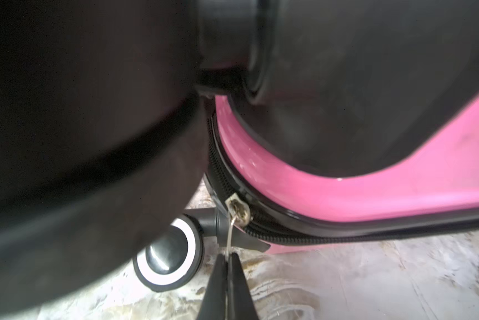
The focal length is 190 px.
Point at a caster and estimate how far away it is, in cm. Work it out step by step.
Position in the image: (167, 263)
Edges: (144, 284), (200, 233)
Size in the image = √((200 - 144)² + (284 - 233)²) = 76 px
Real size ≈ 6.3 cm
Depth = focal length · real size / size in the image = 190 · 6.3 / 76 = 15.8 cm
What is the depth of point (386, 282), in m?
0.18
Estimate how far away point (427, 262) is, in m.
0.20
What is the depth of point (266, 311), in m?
0.17
